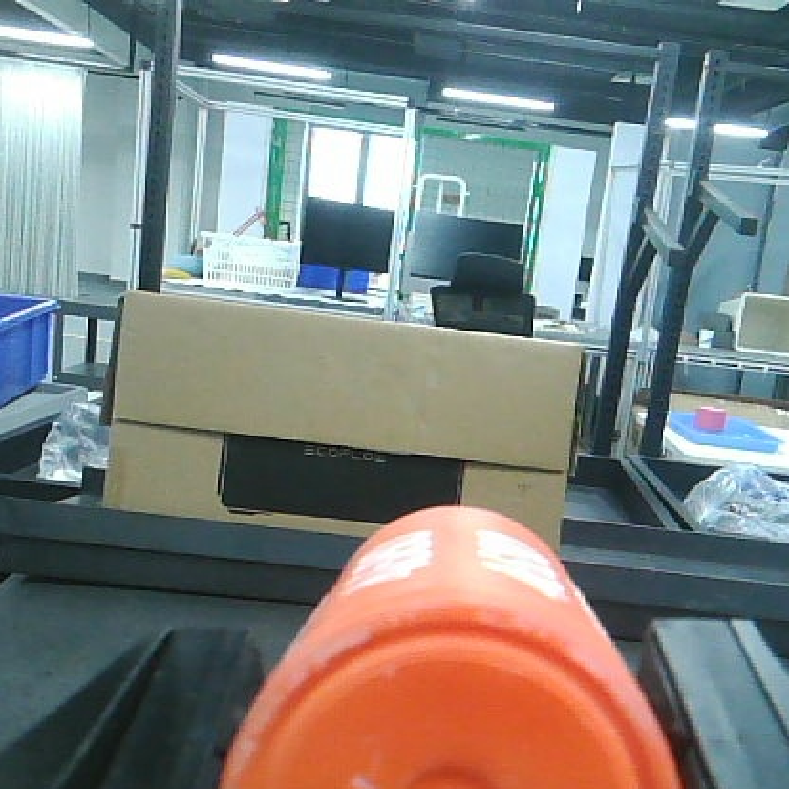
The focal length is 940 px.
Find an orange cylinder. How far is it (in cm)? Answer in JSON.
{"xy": [449, 753], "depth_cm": 8.3}
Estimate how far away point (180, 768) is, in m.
0.083
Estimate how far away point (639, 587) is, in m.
0.934
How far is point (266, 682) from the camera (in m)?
0.089
